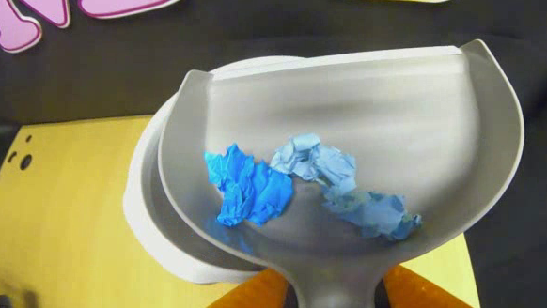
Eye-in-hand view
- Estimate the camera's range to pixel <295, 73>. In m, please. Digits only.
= 0.176
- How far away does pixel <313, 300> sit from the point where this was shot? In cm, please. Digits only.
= 10.5
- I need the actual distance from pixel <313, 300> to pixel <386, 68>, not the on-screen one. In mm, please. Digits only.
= 143
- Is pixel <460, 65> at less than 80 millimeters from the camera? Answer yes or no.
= No.
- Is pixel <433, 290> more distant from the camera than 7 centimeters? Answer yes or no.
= Yes.
